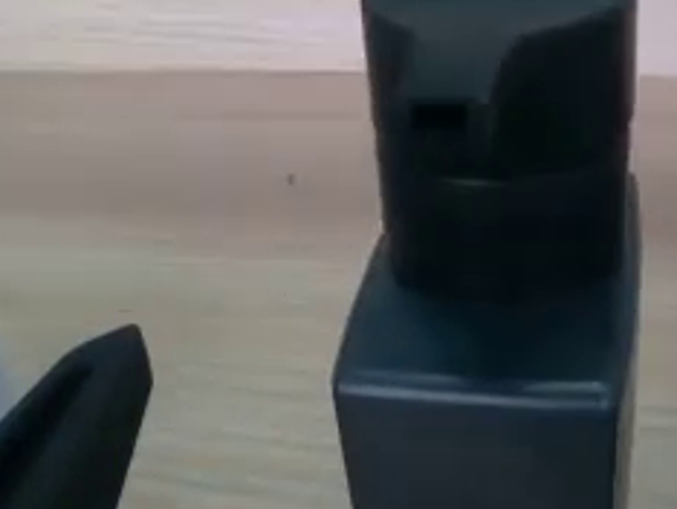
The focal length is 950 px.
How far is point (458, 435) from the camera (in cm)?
10.4
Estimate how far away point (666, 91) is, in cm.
40.6
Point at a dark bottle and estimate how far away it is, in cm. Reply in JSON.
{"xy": [490, 423], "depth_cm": 10.2}
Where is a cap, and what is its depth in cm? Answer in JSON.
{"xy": [499, 88], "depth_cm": 9.4}
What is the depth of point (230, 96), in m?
0.430
